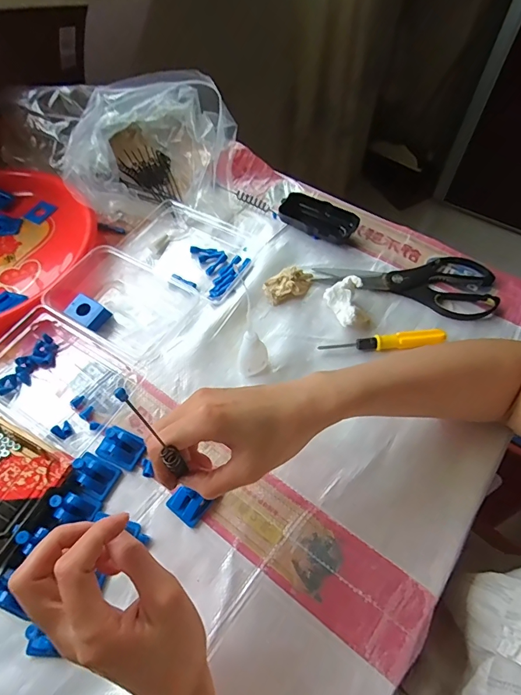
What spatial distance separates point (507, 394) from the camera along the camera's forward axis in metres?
0.38

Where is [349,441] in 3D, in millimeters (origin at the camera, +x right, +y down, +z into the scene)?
(92, 97, 420)

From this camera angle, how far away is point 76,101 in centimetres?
57.1

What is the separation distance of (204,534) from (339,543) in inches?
4.80

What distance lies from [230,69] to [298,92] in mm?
255

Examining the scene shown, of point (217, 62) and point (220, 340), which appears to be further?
point (217, 62)

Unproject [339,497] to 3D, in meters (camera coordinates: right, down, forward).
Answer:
(0.075, 0.144, 0.389)

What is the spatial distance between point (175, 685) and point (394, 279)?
467mm

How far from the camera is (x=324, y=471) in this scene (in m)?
0.40

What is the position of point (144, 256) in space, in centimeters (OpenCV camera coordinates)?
(-16.4, -12.8, 57.3)

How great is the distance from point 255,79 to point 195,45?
0.23 meters

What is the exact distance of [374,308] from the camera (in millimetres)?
518

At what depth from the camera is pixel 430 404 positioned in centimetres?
37.2

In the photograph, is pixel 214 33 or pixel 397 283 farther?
pixel 214 33

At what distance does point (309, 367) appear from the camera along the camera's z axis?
0.47m

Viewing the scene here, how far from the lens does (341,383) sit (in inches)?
12.79

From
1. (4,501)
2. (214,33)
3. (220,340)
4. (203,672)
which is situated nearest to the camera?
(203,672)

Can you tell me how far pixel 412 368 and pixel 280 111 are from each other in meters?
1.47

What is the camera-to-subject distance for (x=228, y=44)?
4.483 ft

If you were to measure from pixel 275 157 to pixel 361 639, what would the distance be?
68.61 inches

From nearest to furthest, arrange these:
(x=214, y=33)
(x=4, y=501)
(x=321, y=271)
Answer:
(x=4, y=501) < (x=321, y=271) < (x=214, y=33)

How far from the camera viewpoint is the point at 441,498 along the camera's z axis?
0.39 metres

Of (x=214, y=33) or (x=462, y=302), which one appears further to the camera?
(x=214, y=33)
